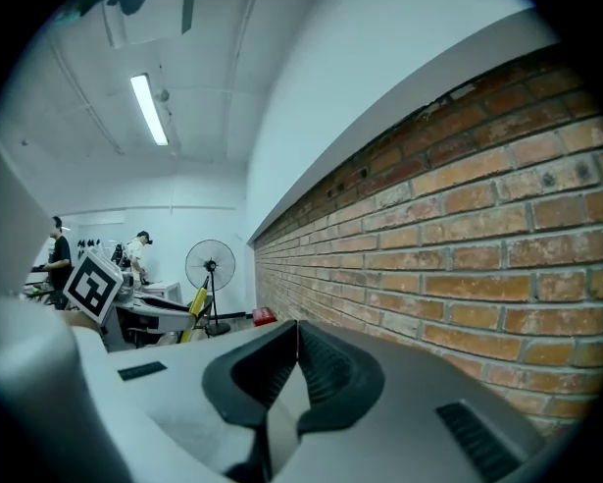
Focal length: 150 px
[request] Along the viewing direction, how far away is the spot at (248,205)?
[reply] 2183mm
[request] How far does the spot at (292,206) lie from the point of view of this shot?
[reply] 983mm
[request] farther from camera: the spot at (249,173) or the spot at (407,220)?
[reply] the spot at (249,173)
